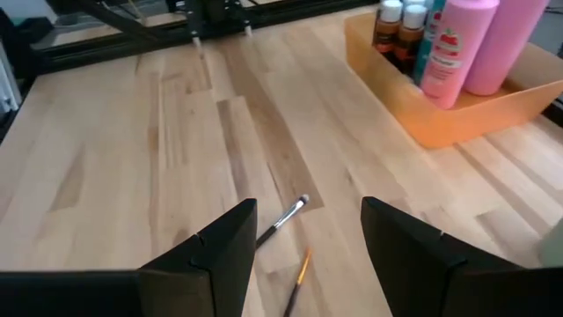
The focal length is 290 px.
Operator: Need the vertical delta between the gripper's pointing axis and the tall pink paint bottle located at (501, 40) in end-effector coordinates.
A: up by 3in
B: down by 3in
Robot: A
Operator: Is the tall pink paint bottle located at (501, 40) on the gripper's right or left side?
A: right
B: left
Robot: A
Operator: In this picture, how far from the camera is the tall pink paint bottle located at (501, 40)?
A: 14in
B: 7in
C: 3in
Robot: A
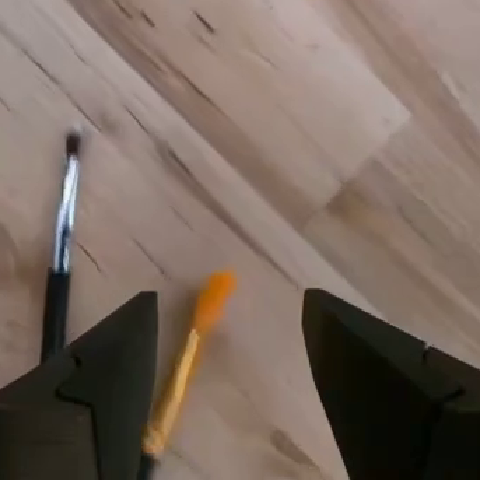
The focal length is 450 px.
Operator: Is the silver ferrule located at (59, 263) on the gripper's right or left side?
A: right
B: left
Robot: B
Operator: In this picture, how far from the camera is the silver ferrule located at (59, 263)?
A: 3in
B: 5in
Robot: B
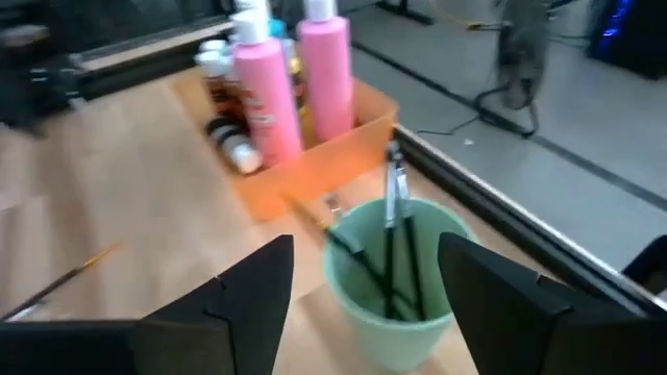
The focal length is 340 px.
Operator: Is the cup located at (391, 281) on the gripper's right or left side?
A: left
B: right
Robot: B
Operator: In this picture, how far from the camera is the cup located at (391, 281)?
A: 14in
B: 8in
C: 22in
Robot: B
